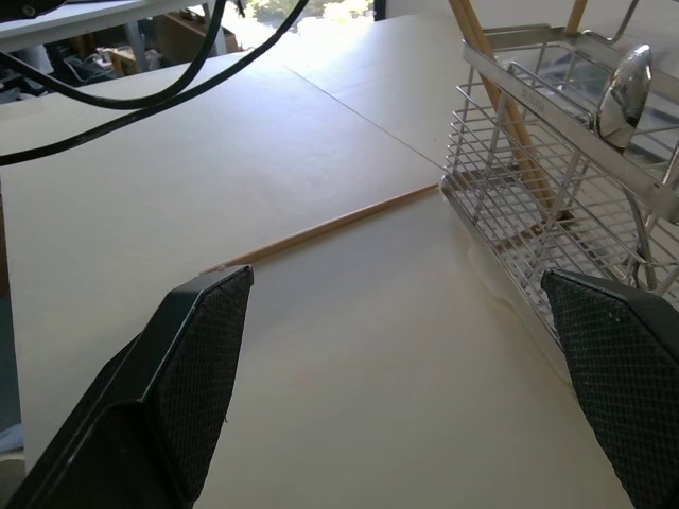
Q1. In this photo, does the surface at (505, 83) lie less than 50 centimeters from the point the shot was taken from? True or false?
A1. true

Q2. What's the distance from my viewpoint to the surface at (194, 193)? A rough figure will do. Tell me briefly.
A2. I'd estimate 41 centimeters.

Q3. what is the distance from camera to the surface at (260, 265) minus the distance to the surface at (631, 293)
A rough figure will do. Tell me briefly.
A3. Looks like 26 centimeters.

